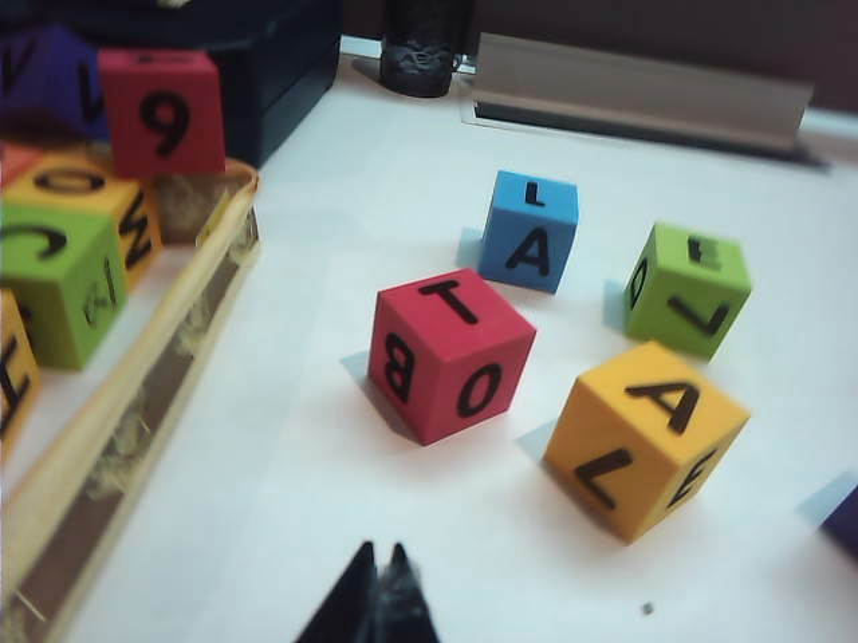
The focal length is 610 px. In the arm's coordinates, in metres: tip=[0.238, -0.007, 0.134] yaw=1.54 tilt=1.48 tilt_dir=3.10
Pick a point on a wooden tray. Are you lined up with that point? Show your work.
Wooden tray: pixel (149, 377)
Spot straight below the gripper: below the image
Error right in the image ≈ -0.089 m
Error up in the image ≈ 0.114 m
Image right, in the arm's axes = (cos(yaw), sin(yaw)) = (cos(1.54), sin(1.54)) = (0.031, 1.000)
Image up, in the arm's axes = (-sin(yaw), cos(yaw)) = (-1.000, 0.031)
Move = error right × image right + error up × image up = -0.089 × (0.031, 1.000) + 0.114 × (-1.000, 0.031) = (-0.117, -0.085) m
Target = tip + move = (0.238, -0.007) + (-0.117, -0.085) = (0.121, -0.092) m
Distance to move = √((-0.117)² + (-0.085)²) = 0.145 m
Lined up (within 0.02 m)? 0.145 ≥ 0.02, so no
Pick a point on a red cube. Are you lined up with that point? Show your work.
Red cube: pixel (449, 354)
Spot straight below the gripper: below the image
Error right in the image ≈ 0.021 m
Error up in the image ≈ 0.134 m
Image right, in the arm's axes = (cos(yaw), sin(yaw)) = (cos(1.54), sin(1.54)) = (0.031, 1.000)
Image up, in the arm's axes = (-sin(yaw), cos(yaw)) = (-1.000, 0.031)
Move = error right × image right + error up × image up = 0.021 × (0.031, 1.000) + 0.134 × (-1.000, 0.031) = (-0.133, 0.025) m
Target = tip + move = (0.238, -0.007) + (-0.133, 0.025) = (0.105, 0.018) m
Distance to move = √((-0.133)² + 0.025²) = 0.135 m
Lined up (within 0.02 m)? 0.135 ≥ 0.02, so no
